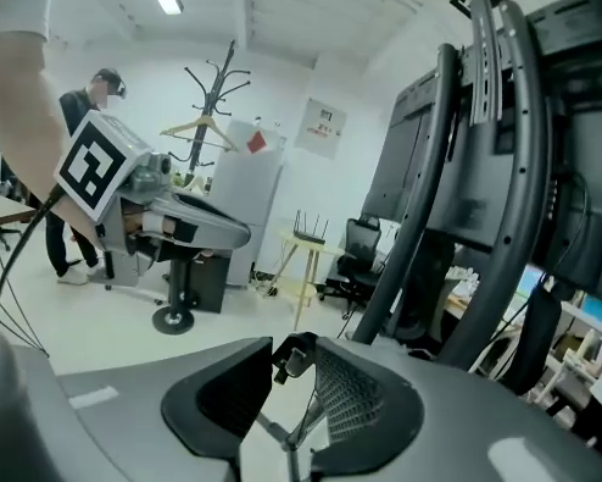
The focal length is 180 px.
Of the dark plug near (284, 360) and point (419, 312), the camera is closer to the dark plug near (284, 360).
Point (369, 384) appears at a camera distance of 6.0 cm.
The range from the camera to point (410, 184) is 54.8 cm.
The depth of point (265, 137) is 145.0 cm.
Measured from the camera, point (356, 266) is 217.1 cm away.
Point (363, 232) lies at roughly 223.6 cm from the camera.
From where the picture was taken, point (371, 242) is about 226.8 cm away.
